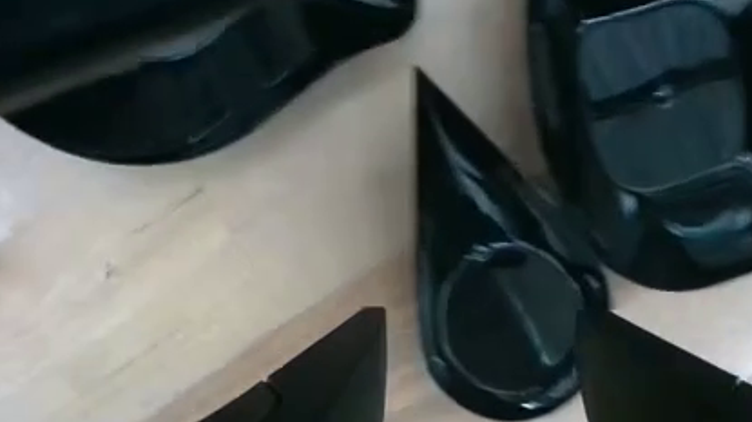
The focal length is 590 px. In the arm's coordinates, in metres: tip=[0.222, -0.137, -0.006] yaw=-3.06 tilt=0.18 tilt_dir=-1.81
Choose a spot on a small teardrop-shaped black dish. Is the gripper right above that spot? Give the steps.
Small teardrop-shaped black dish: at (486, 296)
Spot straight below the gripper: (467, 291)
Error right in the image ~ 0.005 m
Error up in the image ~ -0.001 m
Image right, in the arm's axes = (cos(yaw), sin(yaw)) = (cos(-3.06), sin(-3.06)) = (-0.997, -0.082)
Image up, in the arm's axes = (-sin(yaw), cos(yaw)) = (0.082, -0.997)
Move = error right * image right + error up * image up = 0.005 * (-0.997, -0.082) + (-0.001) * (0.082, -0.997) = (-0.005, 0.001) m
New position = tip + move = (0.222, -0.137) + (-0.005, 0.001) = (0.217, -0.136) m
Length of the move = sqrt((-0.005)**2 + 0.001**2) = 0.005 m
Lined up (within 0.02 m)? 0.005 < 0.02, so yes
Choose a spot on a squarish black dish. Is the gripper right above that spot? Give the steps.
Squarish black dish: at (700, 95)
Spot straight below the gripper: (467, 291)
Error right in the image ~ 0.053 m
Error up in the image ~ 0.046 m
Image right, in the arm's axes = (cos(yaw), sin(yaw)) = (cos(-3.06), sin(-3.06)) = (-0.997, -0.082)
Image up, in the arm's axes = (-sin(yaw), cos(yaw)) = (0.082, -0.997)
Move = error right * image right + error up * image up = 0.053 * (-0.997, -0.082) + 0.046 * (0.082, -0.997) = (-0.049, -0.050) m
New position = tip + move = (0.222, -0.137) + (-0.049, -0.050) = (0.173, -0.187) m
Length of the move = sqrt((-0.049)**2 + (-0.050)**2) = 0.070 m
Lined up (within 0.02 m)? 0.070 >= 0.02, so no
